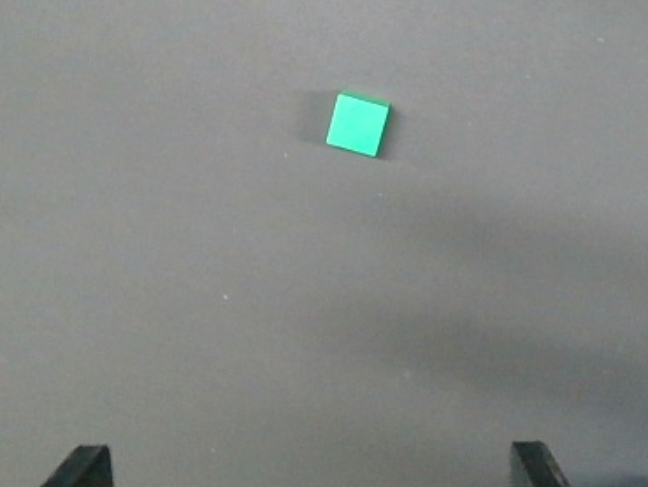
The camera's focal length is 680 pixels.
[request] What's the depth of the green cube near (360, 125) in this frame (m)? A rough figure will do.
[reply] That's 0.49 metres.
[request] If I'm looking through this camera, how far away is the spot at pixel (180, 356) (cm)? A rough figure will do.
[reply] About 57 centimetres from the camera.
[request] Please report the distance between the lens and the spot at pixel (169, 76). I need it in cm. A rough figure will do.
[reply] It's 50 centimetres away.
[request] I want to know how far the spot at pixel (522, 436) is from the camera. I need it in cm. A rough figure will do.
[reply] Roughly 55 centimetres from the viewpoint.
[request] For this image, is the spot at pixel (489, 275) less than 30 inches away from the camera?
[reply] yes
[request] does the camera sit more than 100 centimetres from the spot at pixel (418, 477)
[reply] no
